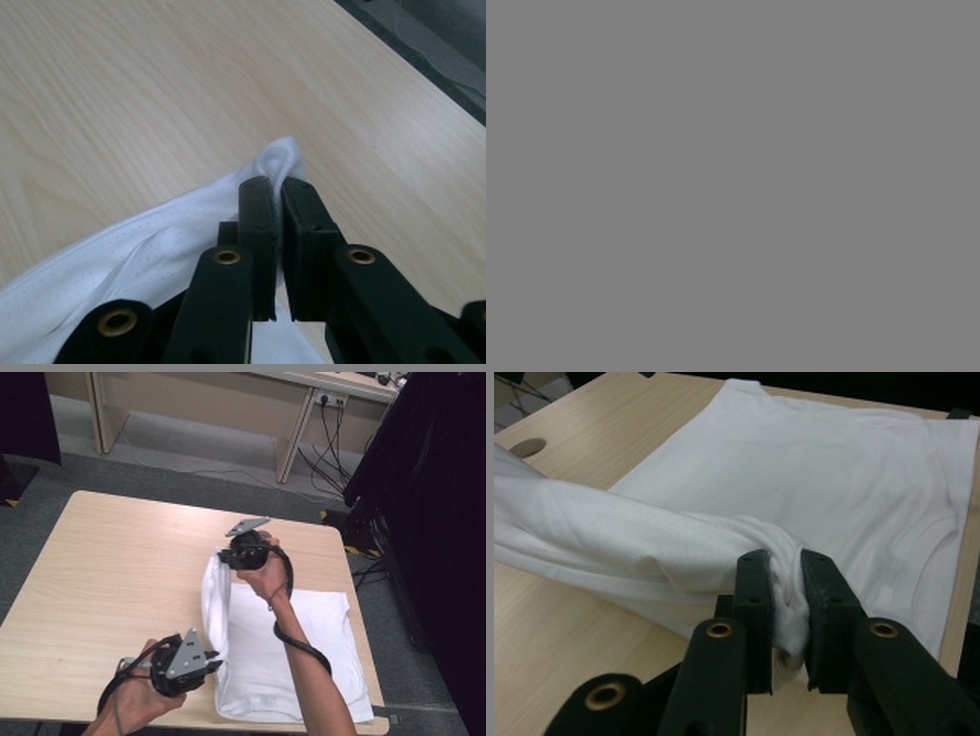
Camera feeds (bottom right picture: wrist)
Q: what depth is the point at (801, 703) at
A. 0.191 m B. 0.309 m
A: A. 0.191 m
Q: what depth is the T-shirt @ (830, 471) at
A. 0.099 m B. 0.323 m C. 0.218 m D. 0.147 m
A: B. 0.323 m
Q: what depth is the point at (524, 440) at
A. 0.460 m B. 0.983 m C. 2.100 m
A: A. 0.460 m
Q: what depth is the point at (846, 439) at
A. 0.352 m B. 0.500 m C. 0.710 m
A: A. 0.352 m
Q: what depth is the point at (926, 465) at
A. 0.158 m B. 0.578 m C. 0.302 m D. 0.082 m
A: C. 0.302 m
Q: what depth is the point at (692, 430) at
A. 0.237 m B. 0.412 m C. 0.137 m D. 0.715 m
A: B. 0.412 m
